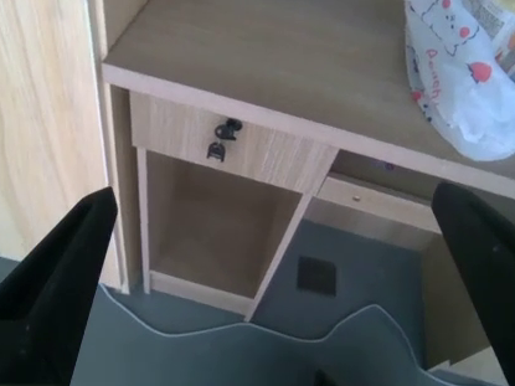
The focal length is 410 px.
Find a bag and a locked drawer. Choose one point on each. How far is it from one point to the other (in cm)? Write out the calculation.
Bag: pixel (489, 121), depth: about 48.0 cm
Locked drawer: pixel (180, 132), depth: about 57.3 cm
Difference across the image: about 37.7 cm
Depth difference = 57.3 - 48.0 = 9.3 cm
Total distance = sqrt(difference across the image^2 + depth difference^2) = sqrt(37.7^2 + 9.3^2) = 38.8 cm
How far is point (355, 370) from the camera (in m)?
1.05
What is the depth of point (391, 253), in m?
1.29
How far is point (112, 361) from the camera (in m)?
0.98
